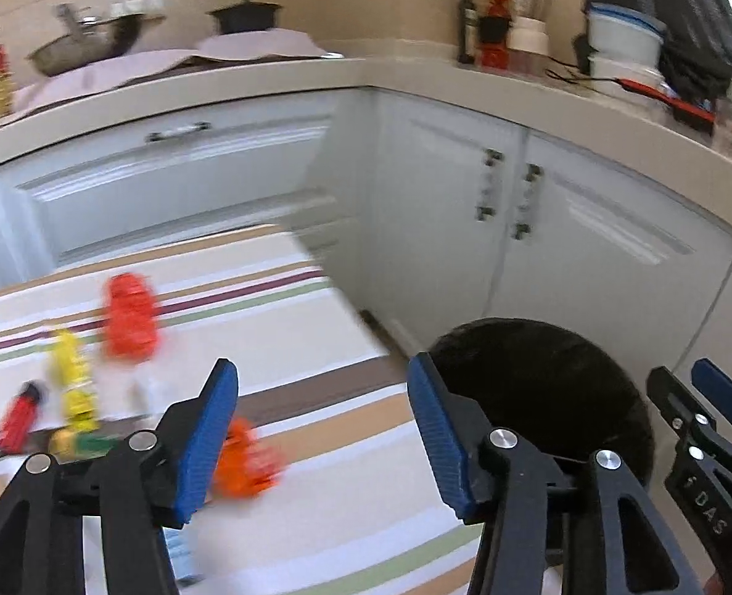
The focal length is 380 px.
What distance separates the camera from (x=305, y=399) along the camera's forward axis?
24.5cm

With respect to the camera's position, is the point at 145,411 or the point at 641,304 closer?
the point at 145,411

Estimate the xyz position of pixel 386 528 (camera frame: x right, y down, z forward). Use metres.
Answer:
(0.014, 0.124, 0.176)

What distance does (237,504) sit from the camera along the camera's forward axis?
18.1cm

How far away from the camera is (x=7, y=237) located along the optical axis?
0.469 meters

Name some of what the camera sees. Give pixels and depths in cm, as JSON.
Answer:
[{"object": "striped desk", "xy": [317, 567], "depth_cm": 15.6}]

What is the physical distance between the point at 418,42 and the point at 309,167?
0.428m

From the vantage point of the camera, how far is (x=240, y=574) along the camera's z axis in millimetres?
147

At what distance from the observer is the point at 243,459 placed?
0.178 meters

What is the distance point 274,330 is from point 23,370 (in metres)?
0.238

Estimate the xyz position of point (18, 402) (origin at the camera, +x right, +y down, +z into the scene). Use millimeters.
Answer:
(-248, 84, 180)

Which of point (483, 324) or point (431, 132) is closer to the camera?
point (483, 324)

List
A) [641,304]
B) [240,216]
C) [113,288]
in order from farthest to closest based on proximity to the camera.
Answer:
[240,216], [641,304], [113,288]

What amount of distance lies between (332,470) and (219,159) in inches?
24.92

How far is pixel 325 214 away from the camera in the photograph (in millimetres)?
859

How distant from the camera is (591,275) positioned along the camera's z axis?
45.8 centimetres

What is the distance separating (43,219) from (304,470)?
688 mm

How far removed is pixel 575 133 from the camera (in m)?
0.382
